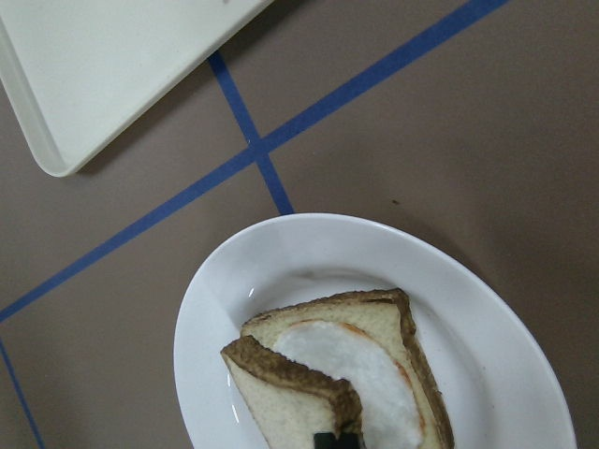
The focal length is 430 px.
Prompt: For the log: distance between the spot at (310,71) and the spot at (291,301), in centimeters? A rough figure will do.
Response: Around 13 cm.

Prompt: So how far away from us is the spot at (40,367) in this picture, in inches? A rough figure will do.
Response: The spot at (40,367) sits about 17 in away.

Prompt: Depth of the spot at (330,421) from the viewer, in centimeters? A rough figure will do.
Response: I'd say 15 cm.

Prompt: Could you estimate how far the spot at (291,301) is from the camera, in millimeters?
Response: 259 mm.

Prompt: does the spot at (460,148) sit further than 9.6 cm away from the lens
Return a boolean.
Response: true

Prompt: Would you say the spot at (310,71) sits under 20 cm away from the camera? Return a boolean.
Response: false

